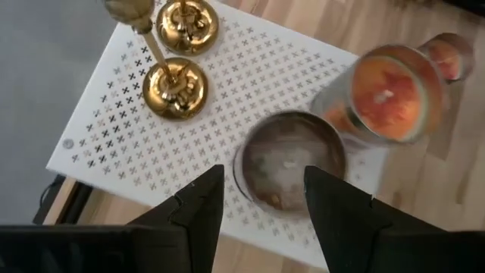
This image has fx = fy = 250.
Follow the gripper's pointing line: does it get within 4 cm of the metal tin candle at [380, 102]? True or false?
False.
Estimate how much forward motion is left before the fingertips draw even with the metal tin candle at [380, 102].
For the fingertips to be even with the metal tin candle at [380, 102], the arm must advance 9.5 cm.
